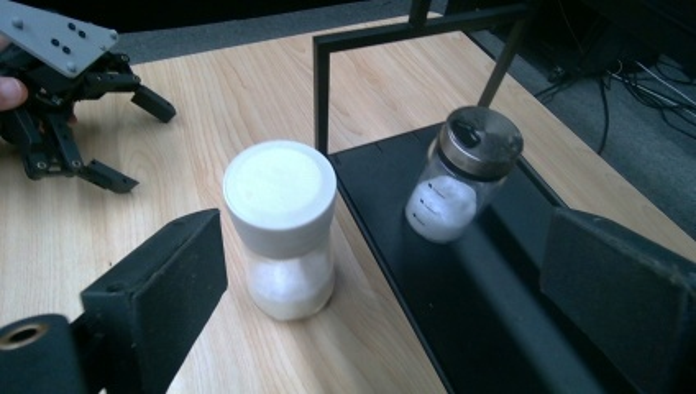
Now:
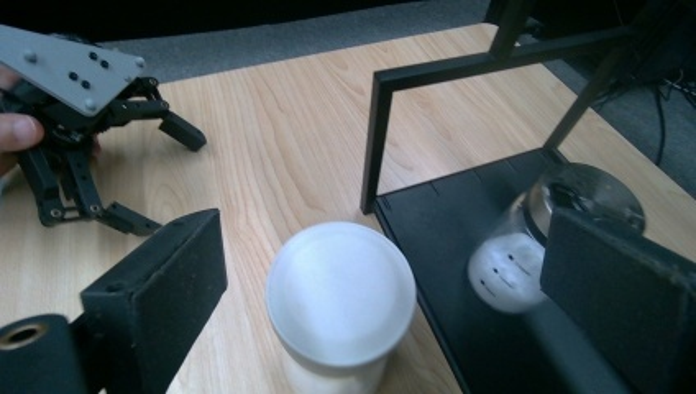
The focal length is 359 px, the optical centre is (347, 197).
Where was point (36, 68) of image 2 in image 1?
[23, 33]
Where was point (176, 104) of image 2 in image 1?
[146, 82]
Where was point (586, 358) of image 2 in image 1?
[500, 273]
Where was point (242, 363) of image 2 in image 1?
hidden
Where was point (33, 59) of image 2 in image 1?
[20, 26]
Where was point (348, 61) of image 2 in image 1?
[306, 44]
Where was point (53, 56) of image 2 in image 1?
[37, 24]
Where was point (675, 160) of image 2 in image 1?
[617, 143]
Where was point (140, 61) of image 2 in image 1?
[113, 33]
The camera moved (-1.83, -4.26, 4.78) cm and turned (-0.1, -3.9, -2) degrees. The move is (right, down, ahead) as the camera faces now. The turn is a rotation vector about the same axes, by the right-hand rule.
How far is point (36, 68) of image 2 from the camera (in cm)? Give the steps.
Same point in image 1: (23, 33)
Lens distortion: small
Corrected for the turn = (23, 33) rotated by (0.1, 3.9, 2) degrees = (70, 31)
Parallax in y = 31 - 68 = -37 px
Pixels from centre = 31 - 197 = -166 px
Depth = (focal length · move down - pixels from centre · move ahead) / parallax = (359 · (-4.26) - (-166) · 4.78) / (-37) = (-1529.34 - (-793.48)) / (-37) = -735.86 / (-37) = 19.9 cm
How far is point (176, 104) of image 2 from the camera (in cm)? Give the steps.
Same point in image 1: (146, 82)
Lens distortion: small
Corrected for the turn = (146, 82) rotated by (0.1, 3.9, 2) degrees = (181, 79)
Parallax in y = 79 - 104 = -25 px
Pixels from centre = 79 - 197 = -118 px
Depth = (focal length · move down - pixels from centre · move ahead) / parallax = (359 · (-4.26) - (-118) · 4.78) / (-25) = (-1529.34 - (-564.04)) / (-25) = -965.3 / (-25) = 38.6 cm
